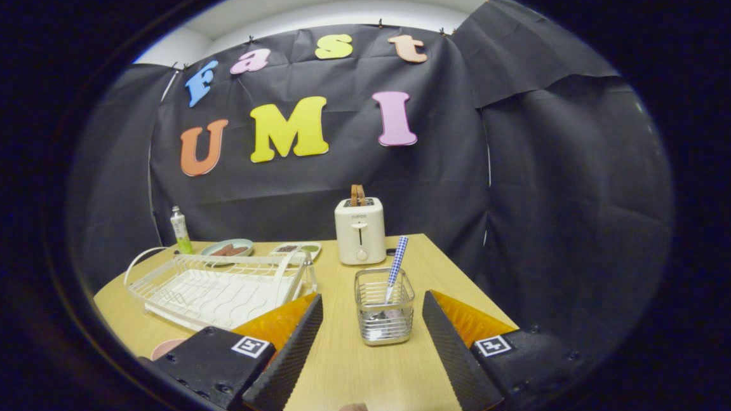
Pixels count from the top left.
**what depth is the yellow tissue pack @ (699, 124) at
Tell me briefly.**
I can't see the yellow tissue pack here.

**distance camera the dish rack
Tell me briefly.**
Seen from the camera, the dish rack lies at a depth of 32.4 cm.

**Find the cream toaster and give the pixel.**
(361, 230)

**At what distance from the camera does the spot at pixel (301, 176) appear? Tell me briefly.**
The camera is separated from the spot at pixel (301, 176) by 80.8 cm.

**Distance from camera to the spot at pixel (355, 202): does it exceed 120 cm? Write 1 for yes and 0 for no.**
0

